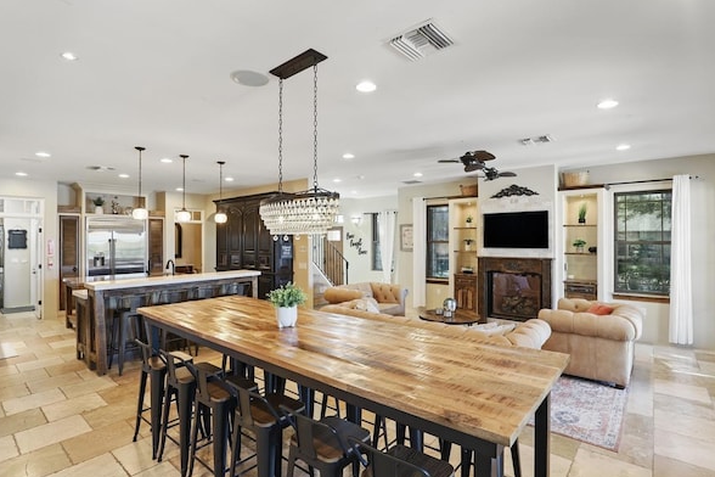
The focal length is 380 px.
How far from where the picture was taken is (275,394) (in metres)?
2.41

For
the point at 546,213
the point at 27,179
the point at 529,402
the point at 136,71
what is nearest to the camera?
the point at 529,402

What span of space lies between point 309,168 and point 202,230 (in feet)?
16.3

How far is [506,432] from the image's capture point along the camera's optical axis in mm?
1289

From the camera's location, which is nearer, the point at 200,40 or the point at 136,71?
the point at 200,40

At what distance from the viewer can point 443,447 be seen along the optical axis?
7.66 feet

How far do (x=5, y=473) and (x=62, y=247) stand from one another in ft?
21.9

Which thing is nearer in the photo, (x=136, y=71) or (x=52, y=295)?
(x=136, y=71)

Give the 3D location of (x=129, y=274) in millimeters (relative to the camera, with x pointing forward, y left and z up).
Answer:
(8916, 5227, -824)

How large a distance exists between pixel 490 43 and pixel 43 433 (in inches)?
177

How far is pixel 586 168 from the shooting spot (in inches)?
251

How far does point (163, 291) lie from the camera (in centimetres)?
522

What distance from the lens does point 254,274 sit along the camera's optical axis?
246 inches

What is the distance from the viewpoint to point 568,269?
21.8 feet

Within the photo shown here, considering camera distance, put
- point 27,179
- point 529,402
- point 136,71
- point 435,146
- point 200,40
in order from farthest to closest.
point 27,179, point 435,146, point 136,71, point 200,40, point 529,402

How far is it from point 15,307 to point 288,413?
9.46 metres

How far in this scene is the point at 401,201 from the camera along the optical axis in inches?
350

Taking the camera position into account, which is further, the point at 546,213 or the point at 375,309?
the point at 546,213

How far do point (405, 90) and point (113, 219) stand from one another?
8.14 m

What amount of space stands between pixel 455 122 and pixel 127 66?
2922 mm

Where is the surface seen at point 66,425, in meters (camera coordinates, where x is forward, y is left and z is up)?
(3.34, 2.49, -1.60)

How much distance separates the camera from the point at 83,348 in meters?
4.97

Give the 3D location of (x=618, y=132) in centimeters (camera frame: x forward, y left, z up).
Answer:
(430, -299, 122)
